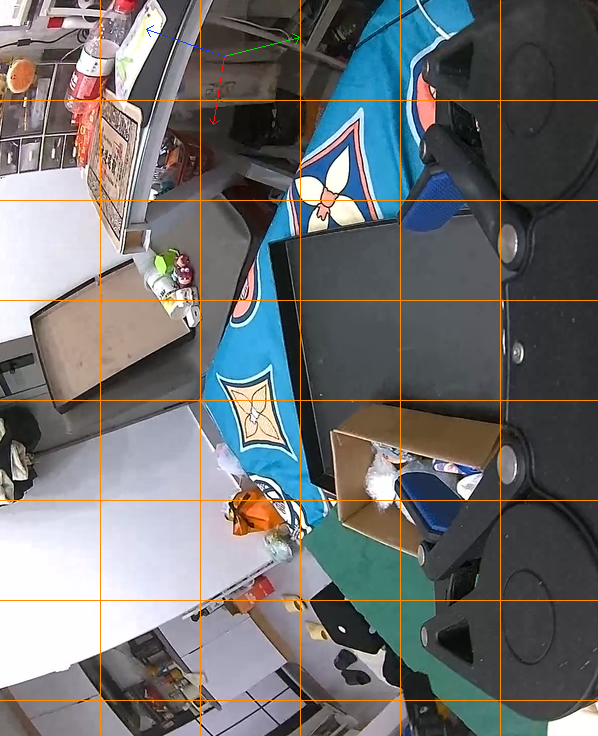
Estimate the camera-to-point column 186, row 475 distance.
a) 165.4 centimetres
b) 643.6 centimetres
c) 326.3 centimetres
a
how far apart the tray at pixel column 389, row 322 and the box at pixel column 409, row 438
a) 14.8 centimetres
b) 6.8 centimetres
a
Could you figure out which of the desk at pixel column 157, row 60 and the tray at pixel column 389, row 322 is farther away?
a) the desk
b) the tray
b
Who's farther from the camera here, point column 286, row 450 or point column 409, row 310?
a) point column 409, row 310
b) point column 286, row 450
b
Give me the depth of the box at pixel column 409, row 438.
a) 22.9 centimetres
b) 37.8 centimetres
b
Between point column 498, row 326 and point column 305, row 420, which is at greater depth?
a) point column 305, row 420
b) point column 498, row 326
a
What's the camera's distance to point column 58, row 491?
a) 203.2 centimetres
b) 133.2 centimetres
b
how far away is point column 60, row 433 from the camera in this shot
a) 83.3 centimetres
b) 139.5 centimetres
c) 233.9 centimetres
b
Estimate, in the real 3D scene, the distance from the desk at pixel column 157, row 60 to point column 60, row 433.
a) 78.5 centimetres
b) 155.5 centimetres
b
